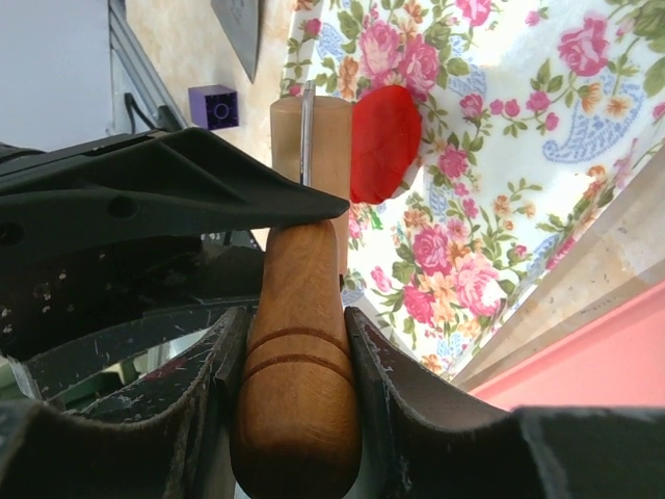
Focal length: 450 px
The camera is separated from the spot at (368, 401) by 4 inches.
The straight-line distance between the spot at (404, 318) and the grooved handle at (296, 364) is 8 inches.
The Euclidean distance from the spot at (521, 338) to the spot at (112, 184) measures 8 inches.
